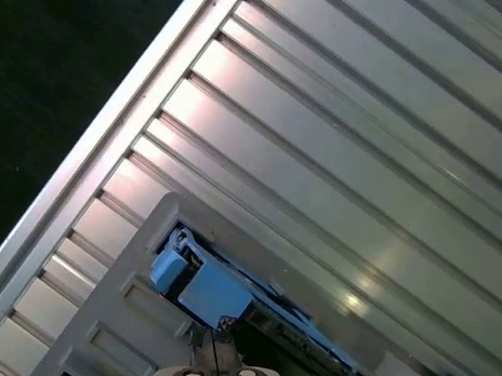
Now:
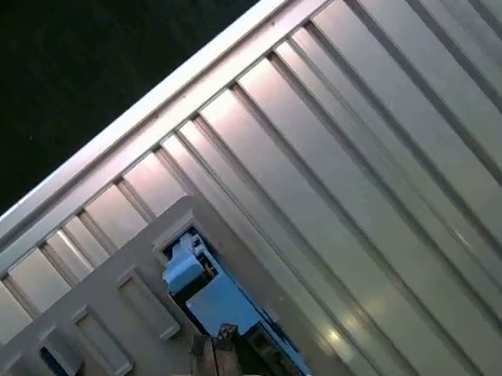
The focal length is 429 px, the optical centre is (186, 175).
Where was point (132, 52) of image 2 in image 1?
[96, 62]
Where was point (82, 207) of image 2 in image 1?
[71, 228]
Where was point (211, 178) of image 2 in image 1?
[190, 170]
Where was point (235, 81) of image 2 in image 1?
[190, 69]
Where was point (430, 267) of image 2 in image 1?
[422, 206]
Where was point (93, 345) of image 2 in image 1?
[112, 358]
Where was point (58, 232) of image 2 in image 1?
[53, 257]
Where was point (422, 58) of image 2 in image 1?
[369, 4]
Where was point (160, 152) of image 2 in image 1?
[134, 156]
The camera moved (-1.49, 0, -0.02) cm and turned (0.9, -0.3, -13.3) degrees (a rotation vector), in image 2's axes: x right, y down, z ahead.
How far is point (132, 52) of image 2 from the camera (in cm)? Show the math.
In image 1: (96, 62)
Lens distortion: small
Corrected for the turn = (96, 62) rotated by (-0.9, 0.3, 13.3) degrees = (126, 52)
Disparity in x = 126 - 132 = -6 px, too small to triangulate
Depth by eye ~ 116.2 cm
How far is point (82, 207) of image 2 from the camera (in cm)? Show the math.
In image 1: (71, 228)
Lens distortion: small
Corrected for the turn = (71, 228) rotated by (-0.9, 0.3, 13.3) degrees = (63, 207)
Disparity in x = 63 - 82 = -19 px
Pixels from centre = 63 - 186 = -123 px
Depth = (focal length * move right - pixels from centre * move ahead) / disparity = (429 * (-1.49) - (-123) * (-0.02)) / (-19) = (-639.21 - 2.46) / (-19) = -641.67 / (-19) = 33.8 cm
